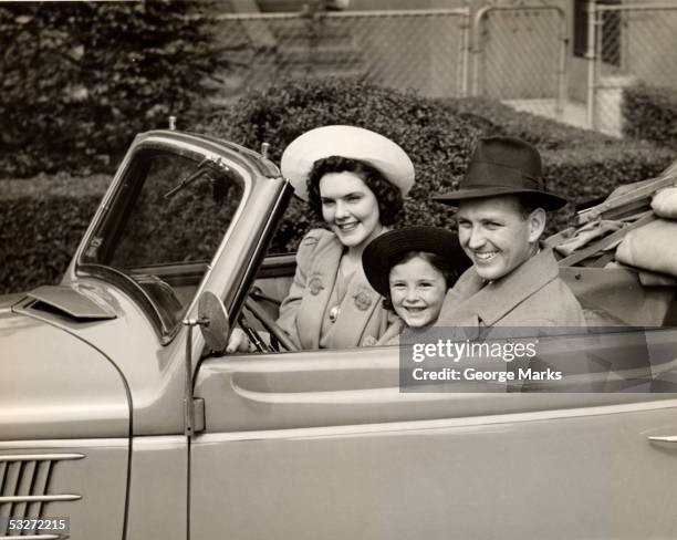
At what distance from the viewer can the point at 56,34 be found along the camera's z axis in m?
8.09

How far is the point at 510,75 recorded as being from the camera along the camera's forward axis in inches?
374

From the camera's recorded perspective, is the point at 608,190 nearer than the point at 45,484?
No

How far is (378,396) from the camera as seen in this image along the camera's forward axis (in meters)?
2.72

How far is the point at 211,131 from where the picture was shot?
22.6 feet

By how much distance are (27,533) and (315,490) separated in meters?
0.69

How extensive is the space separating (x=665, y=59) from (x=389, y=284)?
282 inches

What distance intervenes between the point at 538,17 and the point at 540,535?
7568mm

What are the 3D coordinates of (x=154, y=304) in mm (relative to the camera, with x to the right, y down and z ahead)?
(-497, 94, 3043)

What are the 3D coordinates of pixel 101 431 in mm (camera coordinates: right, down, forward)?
(-568, 385, 2699)

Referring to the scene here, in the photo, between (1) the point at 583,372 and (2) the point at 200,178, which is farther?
(2) the point at 200,178

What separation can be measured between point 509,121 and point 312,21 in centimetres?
193

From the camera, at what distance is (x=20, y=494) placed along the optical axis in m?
2.68

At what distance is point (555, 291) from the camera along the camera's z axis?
9.61ft

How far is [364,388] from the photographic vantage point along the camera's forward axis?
273 cm

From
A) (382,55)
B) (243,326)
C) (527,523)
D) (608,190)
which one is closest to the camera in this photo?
(527,523)

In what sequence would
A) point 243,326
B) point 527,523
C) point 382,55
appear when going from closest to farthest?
point 527,523 → point 243,326 → point 382,55

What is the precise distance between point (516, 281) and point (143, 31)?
5787mm

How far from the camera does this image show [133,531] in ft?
8.70

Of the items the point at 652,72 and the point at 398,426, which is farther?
the point at 652,72

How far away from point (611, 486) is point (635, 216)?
1374 millimetres

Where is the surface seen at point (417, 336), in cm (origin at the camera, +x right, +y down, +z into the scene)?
(21, 17, 293)

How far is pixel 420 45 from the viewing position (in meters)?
9.19
